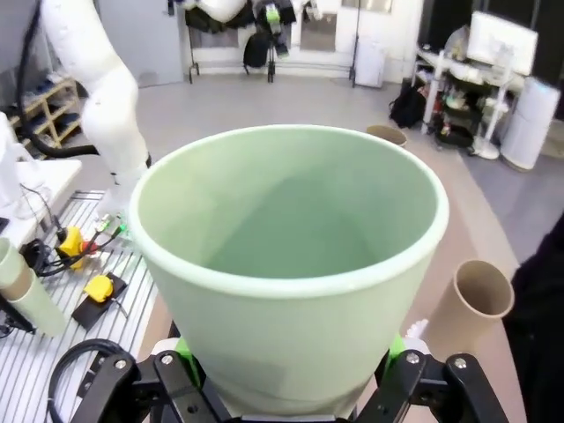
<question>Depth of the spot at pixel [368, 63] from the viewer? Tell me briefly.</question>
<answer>The camera sees the spot at pixel [368, 63] at a depth of 137.3 in.</answer>
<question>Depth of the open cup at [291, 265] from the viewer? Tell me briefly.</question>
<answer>The camera sees the open cup at [291, 265] at a depth of 5.5 in.</answer>
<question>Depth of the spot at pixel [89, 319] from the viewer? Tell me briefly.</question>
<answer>The camera sees the spot at pixel [89, 319] at a depth of 23.1 in.</answer>
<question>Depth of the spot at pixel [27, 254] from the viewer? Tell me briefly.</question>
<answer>The camera sees the spot at pixel [27, 254] at a depth of 25.7 in.</answer>
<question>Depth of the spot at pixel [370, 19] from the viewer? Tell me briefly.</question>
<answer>The camera sees the spot at pixel [370, 19] at a depth of 128.1 in.</answer>
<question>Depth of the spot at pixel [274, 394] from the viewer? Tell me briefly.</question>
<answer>The camera sees the spot at pixel [274, 394] at a depth of 3.1 in.</answer>
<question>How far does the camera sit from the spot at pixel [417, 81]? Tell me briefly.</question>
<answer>The spot at pixel [417, 81] lies at roughly 112.4 in from the camera.</answer>
